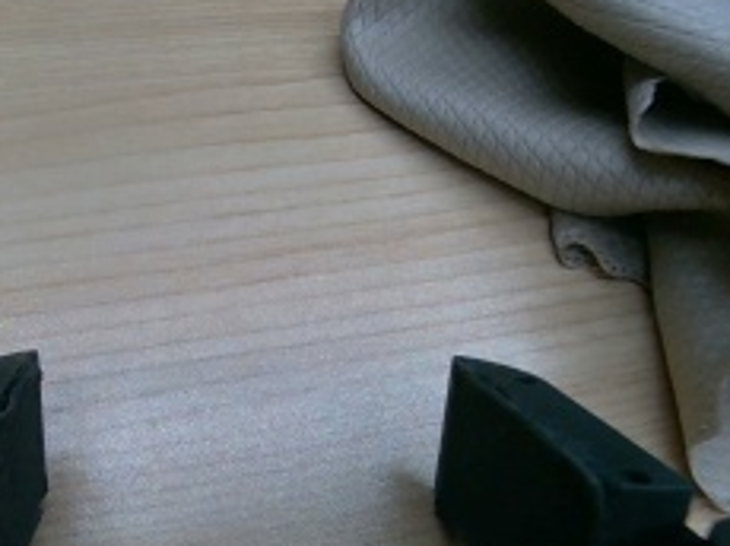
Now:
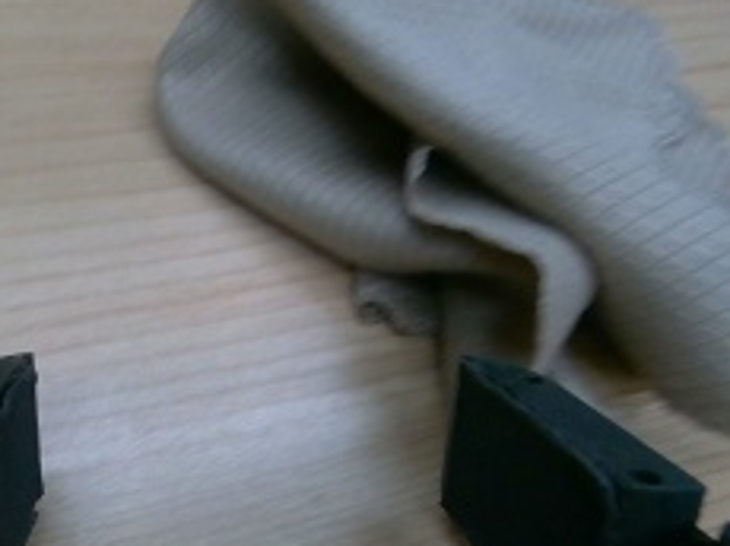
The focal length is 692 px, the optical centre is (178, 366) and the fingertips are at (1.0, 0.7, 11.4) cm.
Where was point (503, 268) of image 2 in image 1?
out of view
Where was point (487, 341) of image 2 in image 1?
[715, 280]
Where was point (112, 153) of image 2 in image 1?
[292, 100]
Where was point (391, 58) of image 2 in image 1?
out of view
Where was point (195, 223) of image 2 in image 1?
[381, 167]
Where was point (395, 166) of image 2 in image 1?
[609, 104]
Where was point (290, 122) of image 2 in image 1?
[485, 65]
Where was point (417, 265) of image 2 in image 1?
[635, 204]
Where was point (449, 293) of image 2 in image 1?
[657, 237]
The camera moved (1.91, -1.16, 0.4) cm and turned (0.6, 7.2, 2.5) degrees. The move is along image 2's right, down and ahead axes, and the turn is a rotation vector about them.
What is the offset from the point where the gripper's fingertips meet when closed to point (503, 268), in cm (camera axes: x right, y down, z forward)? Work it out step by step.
Same point in image 1: out of view, so can't triangulate
Depth by eye: about 12.2 cm
Right of the camera = (x - centre x) * depth / focal length = (503 - 178) * 12.2 / 692 = 5.7 cm
Down from the camera = (y - centre y) * depth / focal length = (268 - 366) * 12.2 / 692 = -1.7 cm
Offset = (right, down, depth) - fingertips = (5.7, -1.7, 12.2) - (1.0, 0.7, 11.4) = (4.7, -2.4, 0.8) cm
Would the fingertips close on that exact spot? no
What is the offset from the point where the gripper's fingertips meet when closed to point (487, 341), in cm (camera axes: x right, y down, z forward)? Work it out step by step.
Same point in image 1: (715, 280)
Lens distortion: small
Corrected for the turn = (715, 280) rotated by (-0.6, -7.2, -2.5) degrees = (583, 274)
Disparity in x = 583 - 487 = 96 px
Pixels from centre = 583 - 178 = 405 px
Depth = (focal length * move right - pixels from centre * move ahead) / disparity = (692 * 1.91 - 405 * 0.4) / 96 = (1321.72 - 162) / 96 = 1159.72 / 96 = 12.1 cm
Right of the camera = (x - centre x) * depth / focal length = (487 - 178) * 12.1 / 692 = 5.4 cm
Down from the camera = (y - centre y) * depth / focal length = (341 - 366) * 12.1 / 692 = -0.4 cm
Offset = (right, down, depth) - fingertips = (5.4, -0.4, 12.1) - (1.0, 0.7, 11.4) = (4.4, -1.1, 0.7) cm
Would the fingertips close on that exact spot? maybe
